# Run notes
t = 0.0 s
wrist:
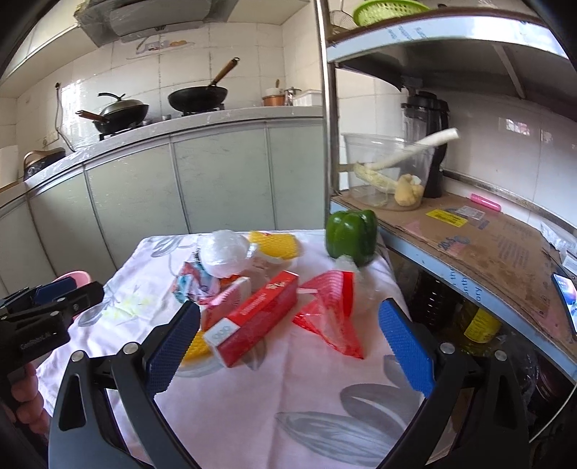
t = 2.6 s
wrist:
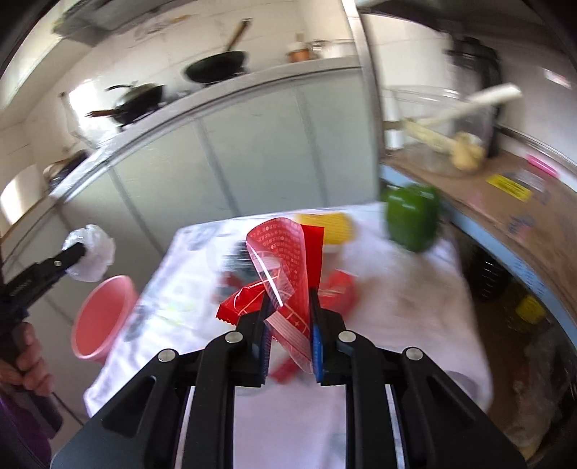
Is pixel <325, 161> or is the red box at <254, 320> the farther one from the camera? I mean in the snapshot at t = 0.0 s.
pixel <325, 161>
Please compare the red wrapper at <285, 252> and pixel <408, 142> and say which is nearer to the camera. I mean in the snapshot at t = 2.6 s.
red wrapper at <285, 252>
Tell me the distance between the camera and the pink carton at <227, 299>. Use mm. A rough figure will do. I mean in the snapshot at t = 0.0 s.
240
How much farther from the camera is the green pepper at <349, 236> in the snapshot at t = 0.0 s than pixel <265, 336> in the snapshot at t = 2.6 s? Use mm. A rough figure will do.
239
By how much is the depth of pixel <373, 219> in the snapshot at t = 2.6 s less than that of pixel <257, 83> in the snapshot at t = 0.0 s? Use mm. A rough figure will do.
869
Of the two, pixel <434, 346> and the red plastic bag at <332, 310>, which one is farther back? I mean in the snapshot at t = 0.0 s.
red plastic bag at <332, 310>
